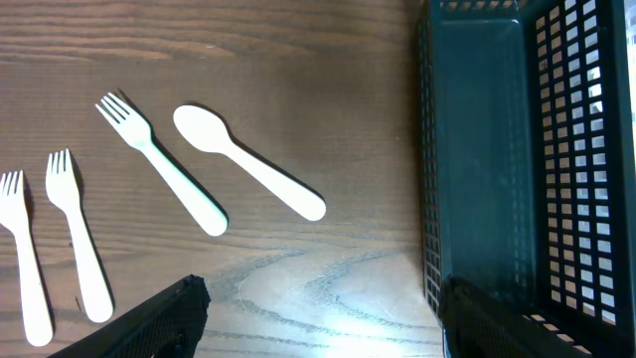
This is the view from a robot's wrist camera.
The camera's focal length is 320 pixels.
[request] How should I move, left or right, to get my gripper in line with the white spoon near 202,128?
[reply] Left.
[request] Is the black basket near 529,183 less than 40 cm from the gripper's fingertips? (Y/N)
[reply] Y.
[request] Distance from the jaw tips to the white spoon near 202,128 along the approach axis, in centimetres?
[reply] 21.4 cm.
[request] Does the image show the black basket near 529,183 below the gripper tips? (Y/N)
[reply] N.
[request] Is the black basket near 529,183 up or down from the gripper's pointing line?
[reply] Down.
